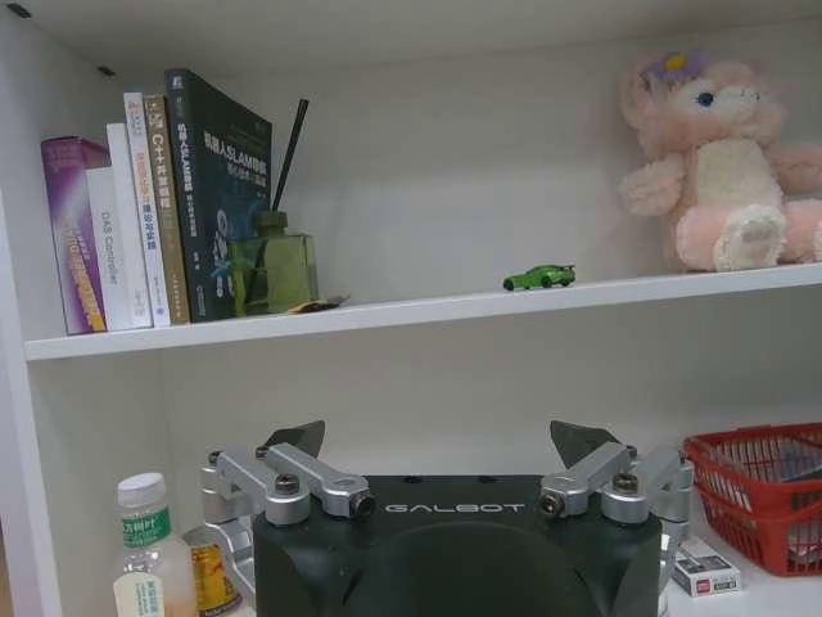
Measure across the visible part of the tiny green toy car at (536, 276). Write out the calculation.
True size ~ 7.5 cm
Edge pixels: (504, 279), (574, 274)
Size in pixels = sqrt((574 - 504)**2 + (279 - 274)**2) = 70 px
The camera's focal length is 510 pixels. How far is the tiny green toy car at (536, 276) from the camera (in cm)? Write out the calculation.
Depth = focal length * true size / size in pixels = 510 * 7.5 / 70 = 54.6 cm
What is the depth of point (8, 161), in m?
0.47
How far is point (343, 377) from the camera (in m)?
0.71
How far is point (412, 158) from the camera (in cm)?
68.8
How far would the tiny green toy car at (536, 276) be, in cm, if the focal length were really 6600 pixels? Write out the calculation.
Depth = focal length * true size / size in pixels = 6600 * 7.5 / 70 = 707.1 cm
